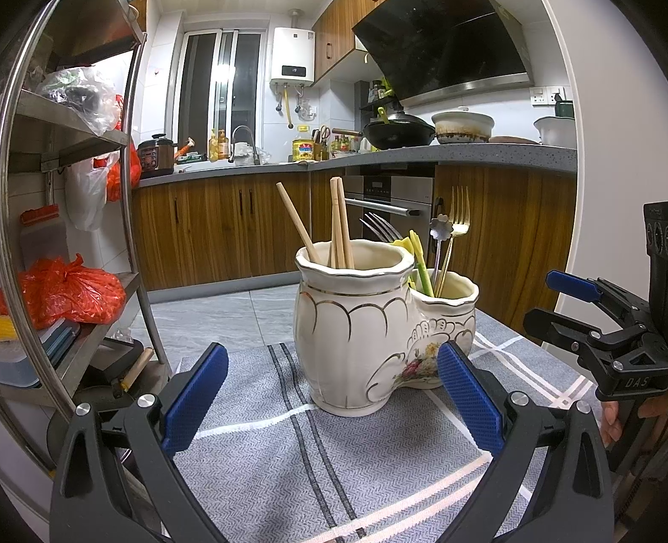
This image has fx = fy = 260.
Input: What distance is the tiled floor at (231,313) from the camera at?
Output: ~136.7 centimetres.
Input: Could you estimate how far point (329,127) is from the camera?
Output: ~180.5 centimetres.
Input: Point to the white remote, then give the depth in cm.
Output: Not found.
